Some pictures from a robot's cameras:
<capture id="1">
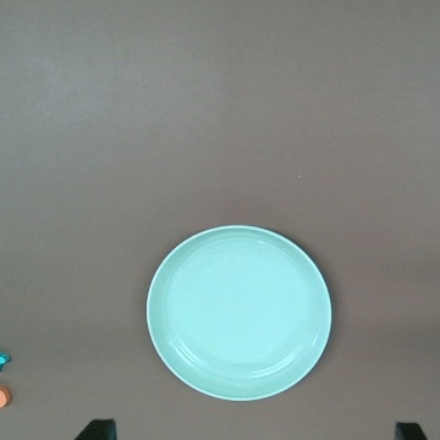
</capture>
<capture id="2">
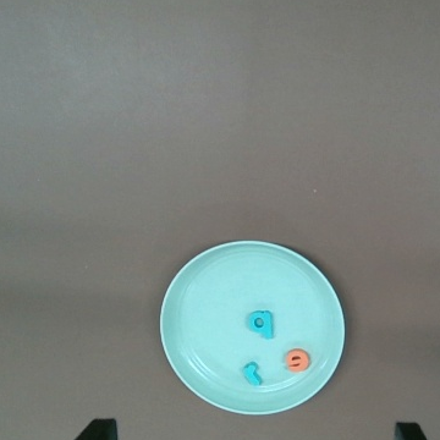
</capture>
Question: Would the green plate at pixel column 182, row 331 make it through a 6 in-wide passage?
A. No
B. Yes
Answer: A

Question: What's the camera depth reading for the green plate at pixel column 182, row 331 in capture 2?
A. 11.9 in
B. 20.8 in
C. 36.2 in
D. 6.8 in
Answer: B

